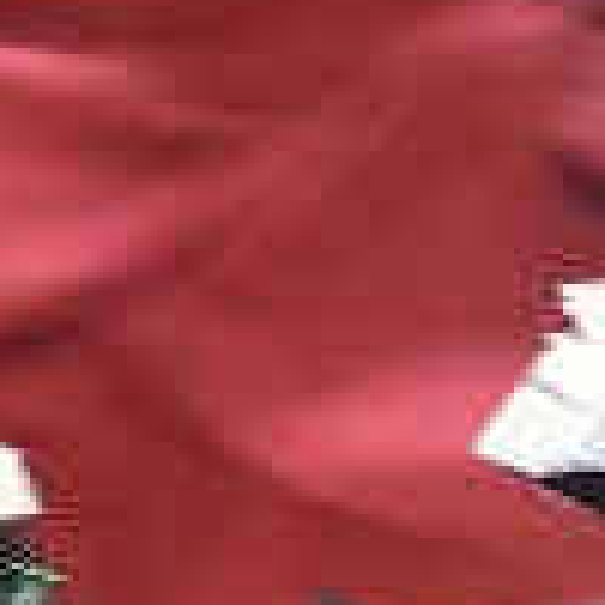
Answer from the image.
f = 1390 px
the spot at pixel x=529, y=571 depth estimate (inches): 13
depth at the spot at pixel x=511, y=553 (inches): 13
3D distance between the spot at pixel x=432, y=559 and the spot at pixel x=529, y=571 (inches): 1
distance from camera to the spot at pixel x=577, y=535 (inches): 13
